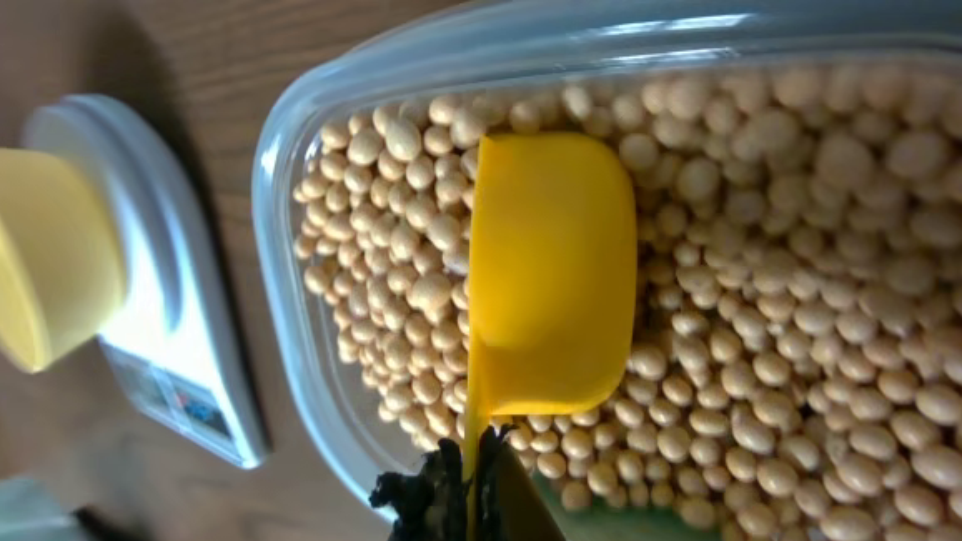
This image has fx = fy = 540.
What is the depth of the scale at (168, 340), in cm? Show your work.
True span ~ 22.1 cm
Opposite edges: (80, 95), (218, 454)
Apparent span = sqrt((218 - 80)**2 + (454 - 95)**2) = 385 px
Distance = focal length * true span / apparent span = 540 * 22.1 / 385 = 31.0 cm
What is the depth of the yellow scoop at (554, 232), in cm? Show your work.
True span ~ 5.3 cm
Opposite edges: (548, 413), (558, 133)
Apparent span = sqrt((558 - 548)**2 + (413 - 133)**2) = 280 px
Distance = focal length * true span / apparent span = 540 * 5.3 / 280 = 10.2 cm
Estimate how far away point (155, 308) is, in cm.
28.1
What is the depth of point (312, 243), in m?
0.14
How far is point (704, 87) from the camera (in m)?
0.09
